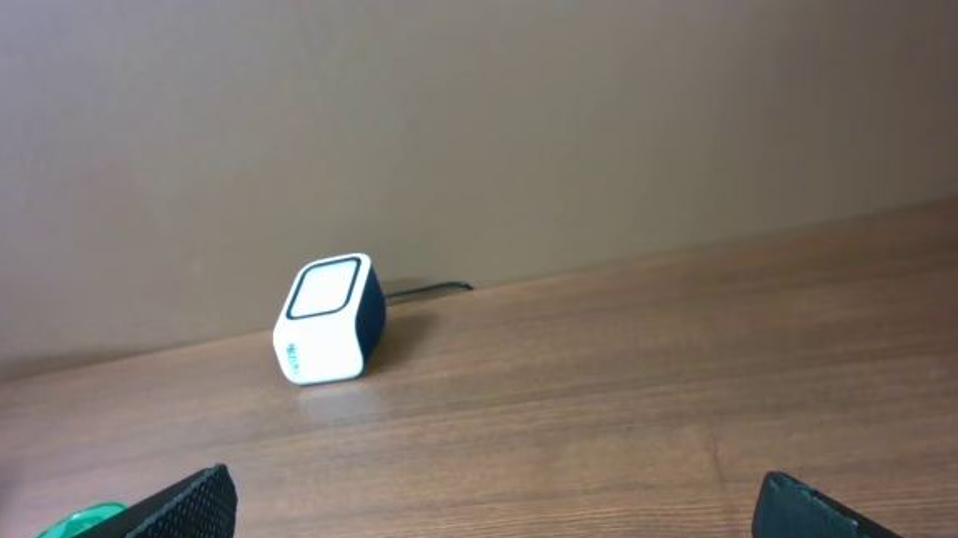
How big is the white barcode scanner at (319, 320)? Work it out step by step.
Physical size ≈ 11.5 cm
Endpoints: (276, 328), (386, 310)
Size in the image = sqrt((386 - 276)^2 + (328 - 310)^2) = 111 px
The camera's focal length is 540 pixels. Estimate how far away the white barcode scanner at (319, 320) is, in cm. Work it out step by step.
Depth = focal length * physical size / size in the image = 540 * 11.5 / 111 = 55.9 cm
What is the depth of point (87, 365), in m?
0.75
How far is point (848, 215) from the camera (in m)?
0.57
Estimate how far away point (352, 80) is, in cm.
55.0
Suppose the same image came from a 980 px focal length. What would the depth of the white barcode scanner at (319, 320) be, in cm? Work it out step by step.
Depth = focal length * physical size / size in the image = 980 * 11.5 / 111 = 101.5 cm
